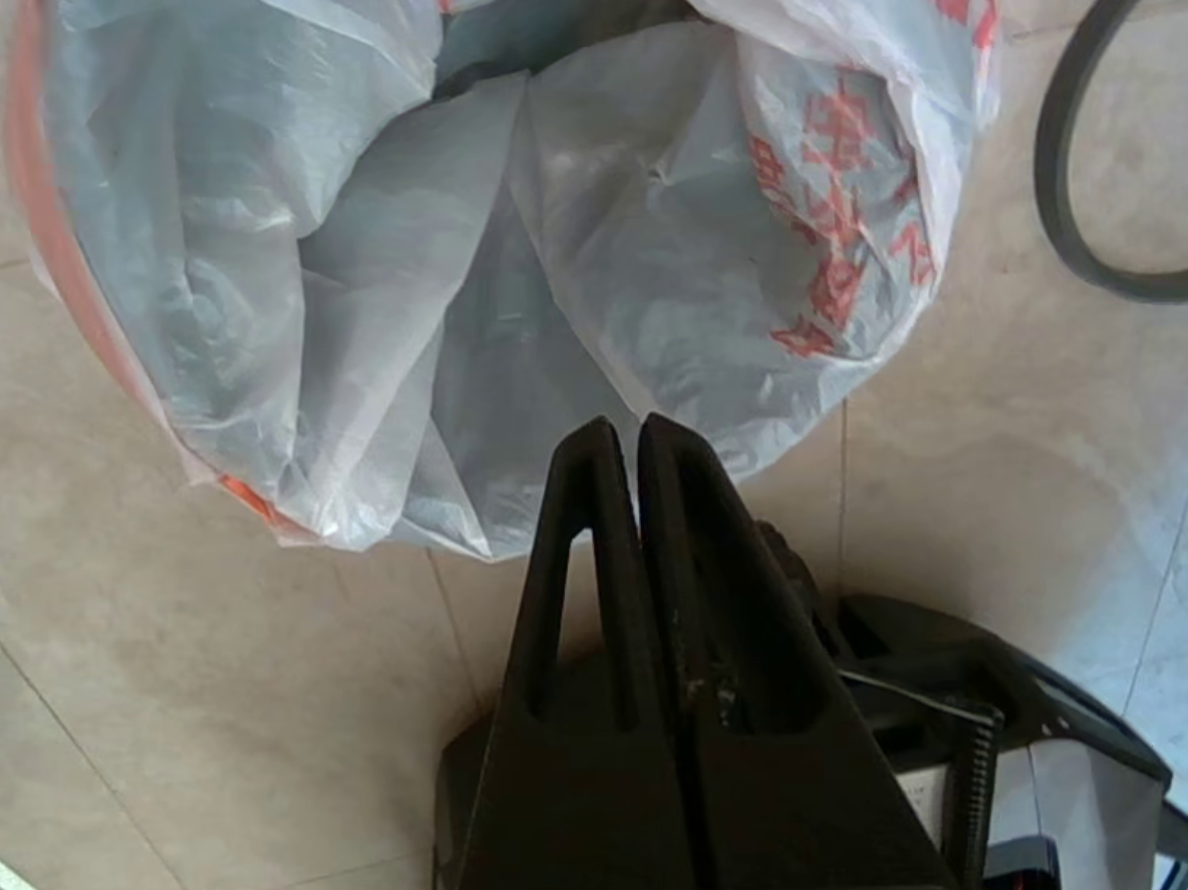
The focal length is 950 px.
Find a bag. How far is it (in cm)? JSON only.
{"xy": [463, 199], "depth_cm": 36.2}
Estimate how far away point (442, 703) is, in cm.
77.3
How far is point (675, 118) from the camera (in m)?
0.348
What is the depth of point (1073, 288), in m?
0.658
